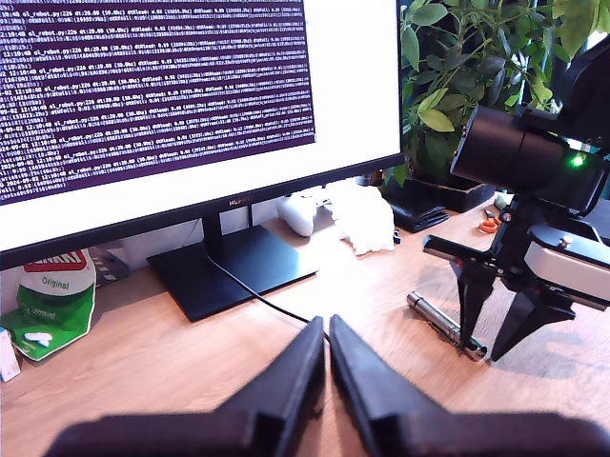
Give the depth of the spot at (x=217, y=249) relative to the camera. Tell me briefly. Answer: Looks like 63.1 centimeters.
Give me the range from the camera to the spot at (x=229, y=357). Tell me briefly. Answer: I'd say 44.3 centimeters.
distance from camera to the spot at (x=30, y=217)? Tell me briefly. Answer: It's 40.2 centimeters away.
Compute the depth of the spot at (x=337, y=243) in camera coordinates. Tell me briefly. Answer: Close to 66.6 centimeters.
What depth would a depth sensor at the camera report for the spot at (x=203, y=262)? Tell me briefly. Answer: Somewhere near 60.8 centimeters.
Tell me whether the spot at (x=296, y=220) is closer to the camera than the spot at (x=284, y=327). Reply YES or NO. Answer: NO
